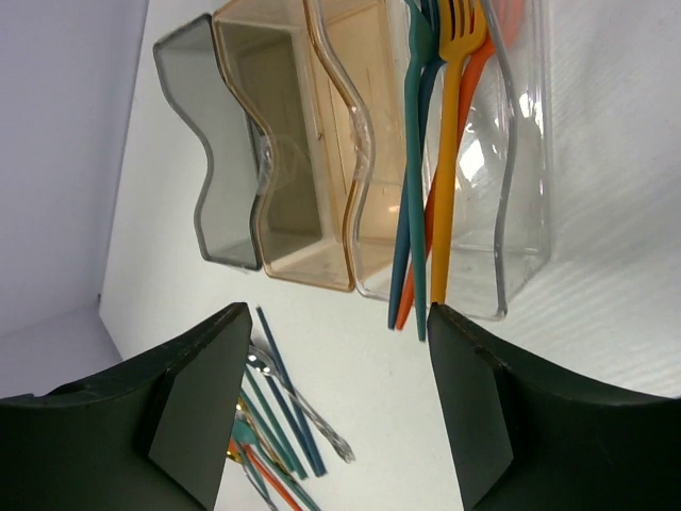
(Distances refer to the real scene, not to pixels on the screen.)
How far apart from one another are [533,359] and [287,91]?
0.805ft

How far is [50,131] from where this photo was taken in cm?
47.9

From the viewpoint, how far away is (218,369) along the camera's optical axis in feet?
0.37

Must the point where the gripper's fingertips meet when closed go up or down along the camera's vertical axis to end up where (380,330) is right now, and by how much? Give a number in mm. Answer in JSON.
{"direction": "down", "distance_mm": 36}

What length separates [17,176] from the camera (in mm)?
503

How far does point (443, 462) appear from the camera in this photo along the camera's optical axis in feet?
1.00

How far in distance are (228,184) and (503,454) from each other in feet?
0.99

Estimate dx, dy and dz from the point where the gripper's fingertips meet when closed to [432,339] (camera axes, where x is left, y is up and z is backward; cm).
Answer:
(-3.2, -0.8, 0.9)

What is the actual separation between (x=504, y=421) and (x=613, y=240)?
0.487ft

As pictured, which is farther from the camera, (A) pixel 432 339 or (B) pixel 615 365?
(B) pixel 615 365

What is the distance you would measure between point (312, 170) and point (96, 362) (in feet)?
2.69

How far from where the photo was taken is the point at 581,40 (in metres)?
0.17

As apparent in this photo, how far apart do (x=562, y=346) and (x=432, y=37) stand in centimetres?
17.0

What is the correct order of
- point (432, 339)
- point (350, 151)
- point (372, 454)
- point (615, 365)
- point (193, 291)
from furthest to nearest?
point (193, 291), point (372, 454), point (350, 151), point (615, 365), point (432, 339)

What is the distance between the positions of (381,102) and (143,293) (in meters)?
0.55

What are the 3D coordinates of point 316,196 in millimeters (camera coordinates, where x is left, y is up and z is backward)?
(15, 43, -314)

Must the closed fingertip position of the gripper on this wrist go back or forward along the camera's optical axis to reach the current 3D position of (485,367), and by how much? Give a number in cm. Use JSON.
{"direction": "back", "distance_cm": 6.1}

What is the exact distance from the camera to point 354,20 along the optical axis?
0.25 meters

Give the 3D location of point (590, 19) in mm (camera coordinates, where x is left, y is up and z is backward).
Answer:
(-104, 96, -170)

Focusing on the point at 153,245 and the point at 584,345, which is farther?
the point at 153,245

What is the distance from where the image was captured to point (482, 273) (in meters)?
0.23

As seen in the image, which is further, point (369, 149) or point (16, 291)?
point (16, 291)

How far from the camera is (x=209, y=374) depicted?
106 millimetres

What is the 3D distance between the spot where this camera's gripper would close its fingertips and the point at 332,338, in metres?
0.21

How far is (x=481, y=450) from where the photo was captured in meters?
0.09

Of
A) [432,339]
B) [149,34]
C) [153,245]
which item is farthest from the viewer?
[153,245]

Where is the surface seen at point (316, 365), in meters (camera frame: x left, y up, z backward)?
(0.018, -0.102, -0.383)
